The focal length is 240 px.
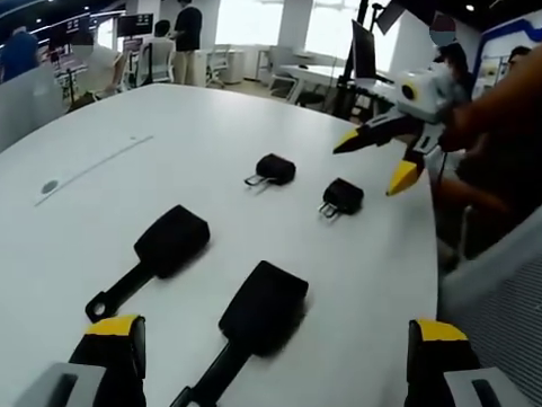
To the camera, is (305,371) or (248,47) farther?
(248,47)

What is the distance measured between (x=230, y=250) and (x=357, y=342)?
158 millimetres

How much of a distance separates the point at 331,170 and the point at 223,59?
444.8 cm

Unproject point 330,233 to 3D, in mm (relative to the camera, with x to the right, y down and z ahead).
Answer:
(73, 37, 284)

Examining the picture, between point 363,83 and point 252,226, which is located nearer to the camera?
point 252,226

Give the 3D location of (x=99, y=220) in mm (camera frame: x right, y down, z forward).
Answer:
(-225, 21, 254)

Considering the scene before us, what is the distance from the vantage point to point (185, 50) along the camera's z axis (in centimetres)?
264.8

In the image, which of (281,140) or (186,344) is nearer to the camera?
(186,344)

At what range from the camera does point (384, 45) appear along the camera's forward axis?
2.89m

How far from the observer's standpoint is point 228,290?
0.21 metres

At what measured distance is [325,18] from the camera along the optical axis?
10.182 feet

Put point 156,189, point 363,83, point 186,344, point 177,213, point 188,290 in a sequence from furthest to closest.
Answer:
point 363,83
point 156,189
point 177,213
point 188,290
point 186,344

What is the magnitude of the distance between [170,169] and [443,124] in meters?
0.41

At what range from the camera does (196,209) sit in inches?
11.55

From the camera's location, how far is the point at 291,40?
3598mm

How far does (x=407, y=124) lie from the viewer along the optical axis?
294mm

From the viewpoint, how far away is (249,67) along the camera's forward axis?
4.18 metres

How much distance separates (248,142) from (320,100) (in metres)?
2.06

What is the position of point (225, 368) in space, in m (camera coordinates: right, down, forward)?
(-0.035, 0.126, 0.149)

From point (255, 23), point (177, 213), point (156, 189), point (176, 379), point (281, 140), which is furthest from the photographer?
point (255, 23)

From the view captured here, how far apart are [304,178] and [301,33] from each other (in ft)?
14.16

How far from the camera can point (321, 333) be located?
7.27 inches

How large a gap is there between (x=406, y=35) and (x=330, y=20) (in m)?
1.29
